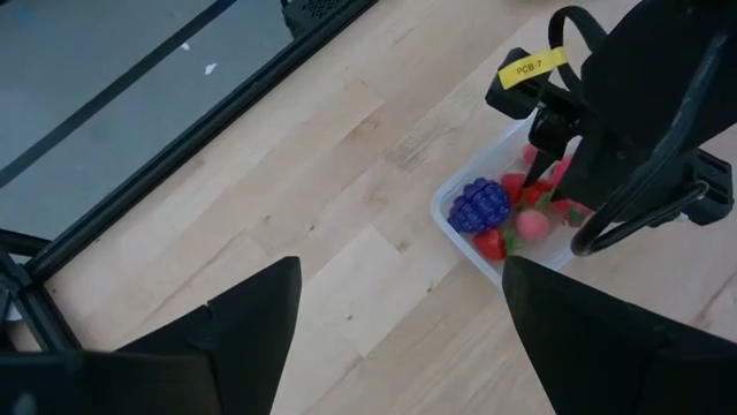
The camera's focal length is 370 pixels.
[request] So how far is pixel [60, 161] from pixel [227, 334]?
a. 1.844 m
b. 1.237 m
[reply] a.
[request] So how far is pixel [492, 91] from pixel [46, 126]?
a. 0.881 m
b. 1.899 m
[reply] b.
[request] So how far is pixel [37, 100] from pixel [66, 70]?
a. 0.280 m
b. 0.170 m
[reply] b.
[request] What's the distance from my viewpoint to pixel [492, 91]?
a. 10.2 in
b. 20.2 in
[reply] a.
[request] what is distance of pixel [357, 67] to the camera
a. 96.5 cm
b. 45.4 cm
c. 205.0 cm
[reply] b.
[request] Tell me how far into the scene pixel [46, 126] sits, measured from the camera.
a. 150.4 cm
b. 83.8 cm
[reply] a.
